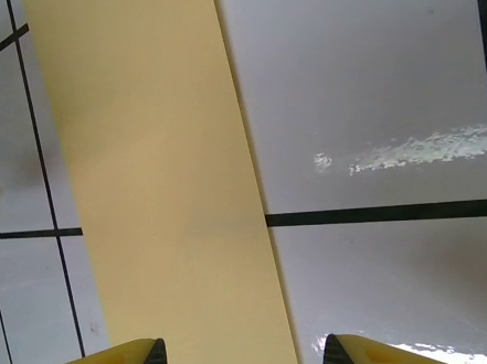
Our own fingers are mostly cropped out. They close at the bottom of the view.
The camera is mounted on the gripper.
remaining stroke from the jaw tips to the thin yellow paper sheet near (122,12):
4.2 in
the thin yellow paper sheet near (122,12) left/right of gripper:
left
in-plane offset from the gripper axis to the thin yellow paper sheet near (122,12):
left by 1.8 in, then up by 2.5 in
